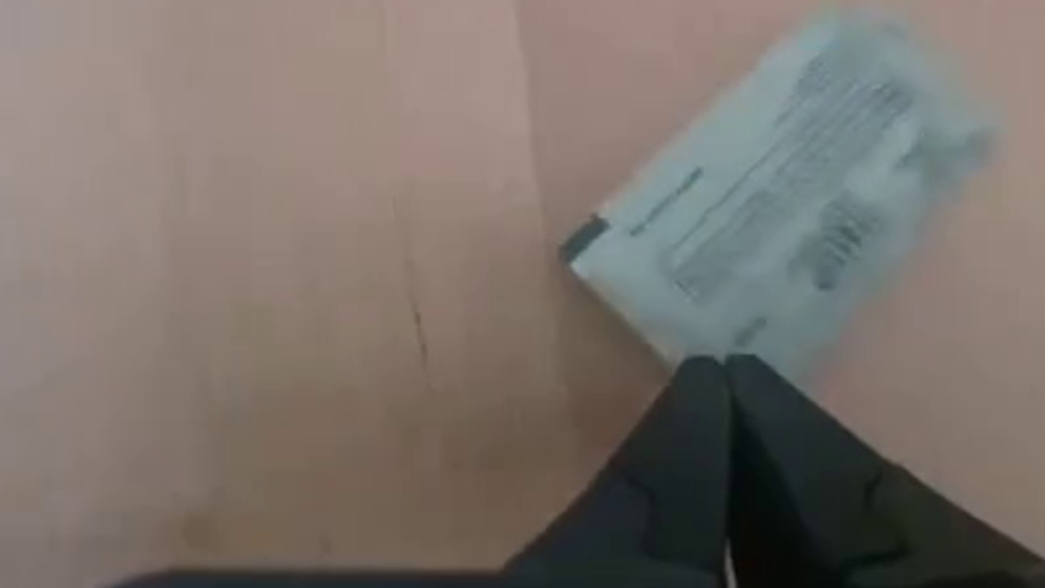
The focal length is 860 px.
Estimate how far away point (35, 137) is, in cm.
10.9
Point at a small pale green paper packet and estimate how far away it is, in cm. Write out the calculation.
Pixel: (789, 227)
Endpoints: (648, 346), (930, 64)
Span in pixels = sqrt((930 - 648)**2 + (346 - 64)**2) = 399 px
True span ~ 5.7 cm
Depth = focal length * true span / span in pixels = 860 * 5.7 / 399 = 12.3 cm
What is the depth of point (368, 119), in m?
0.11
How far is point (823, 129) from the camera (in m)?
0.12
